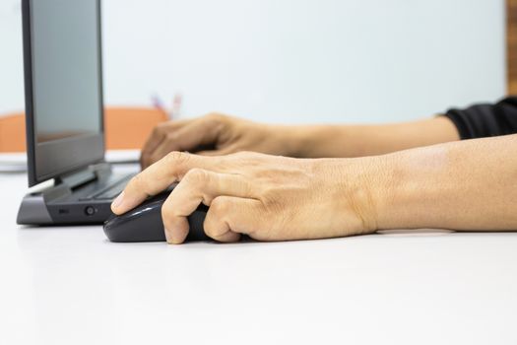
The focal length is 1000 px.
Input: Estimate depth: the black computer mouse at [151, 223].
Output: About 62.9 cm.
